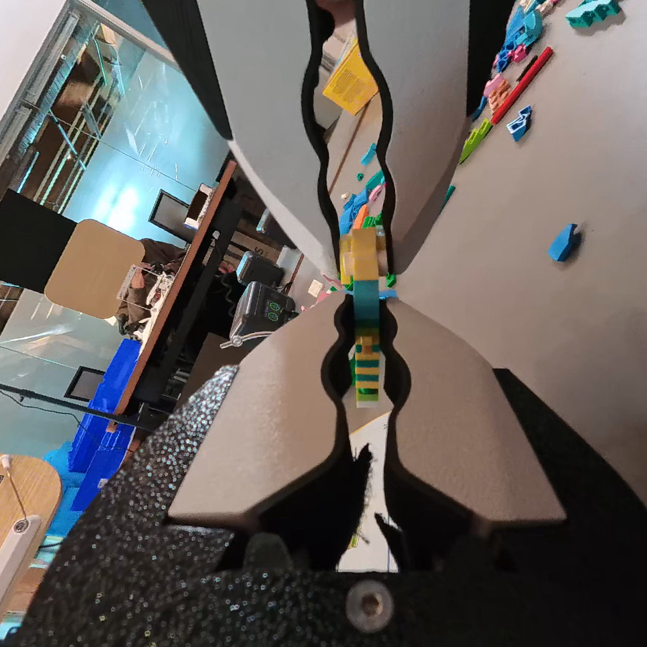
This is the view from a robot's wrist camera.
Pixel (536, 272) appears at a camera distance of 6.6 inches.
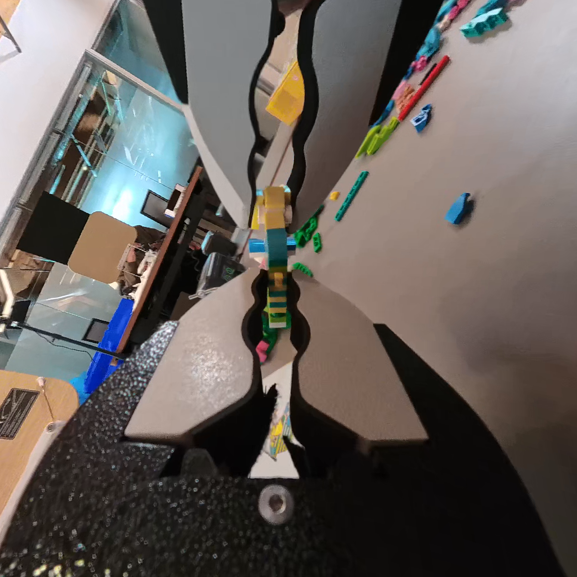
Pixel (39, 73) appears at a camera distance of 122.0 inches.
